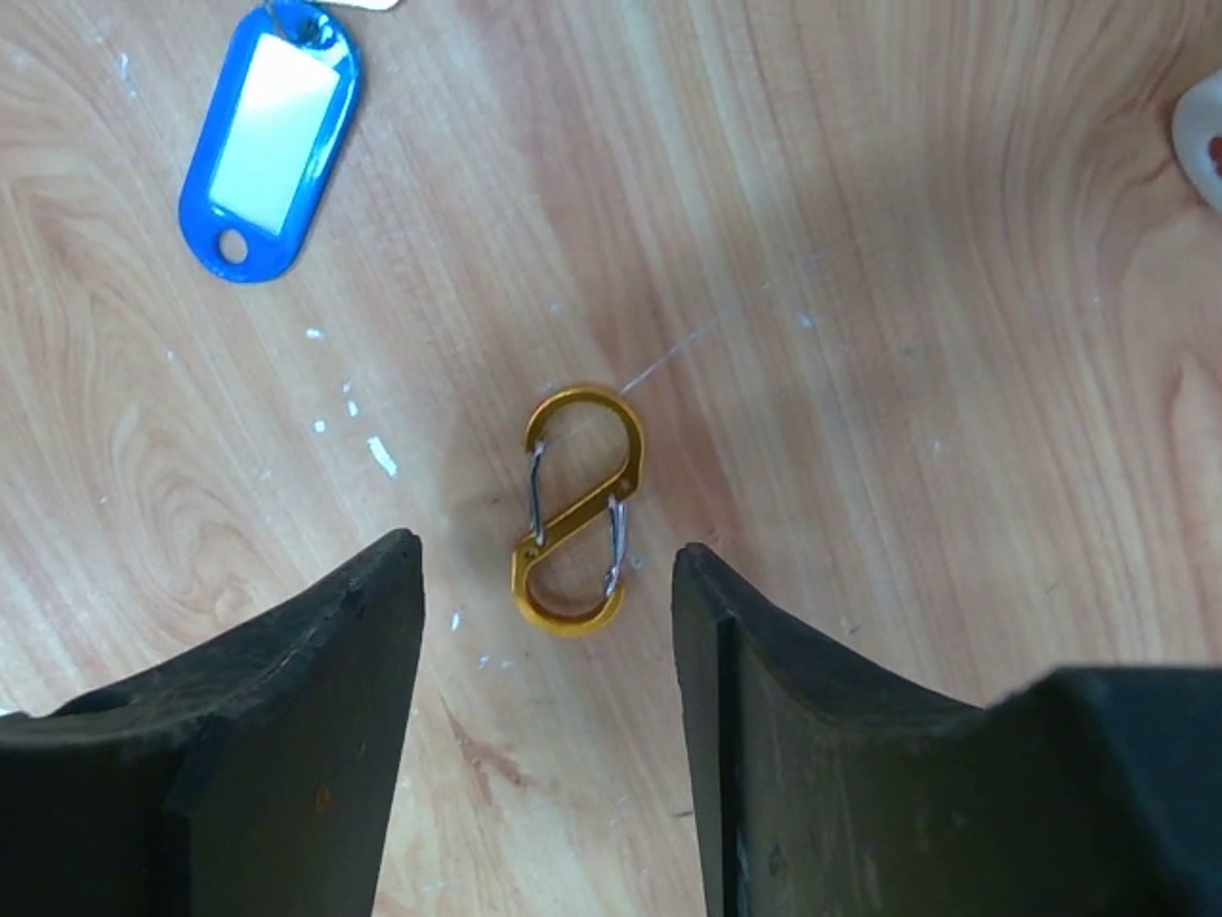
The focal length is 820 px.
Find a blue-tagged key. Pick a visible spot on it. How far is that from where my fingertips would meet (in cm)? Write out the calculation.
Where the fingertips would meet: pixel (545, 553), depth ~ 14.9 cm
Blue-tagged key: pixel (285, 100), depth ~ 13.7 cm
Ahead = object depth - fingertip depth = 13.7 - 14.9 = -1.2 cm
Right of the fingertips ~ -4.3 cm
Down from the fingertips ~ -7.7 cm
Distance = sqrt(ahead**2 + right**2 + down**2) = sqrt((-1.2)**2 + (-4.3)**2 + (-7.7)**2) = 8.9 cm
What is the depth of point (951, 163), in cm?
13.7
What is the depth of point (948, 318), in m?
0.145
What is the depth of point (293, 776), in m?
0.079
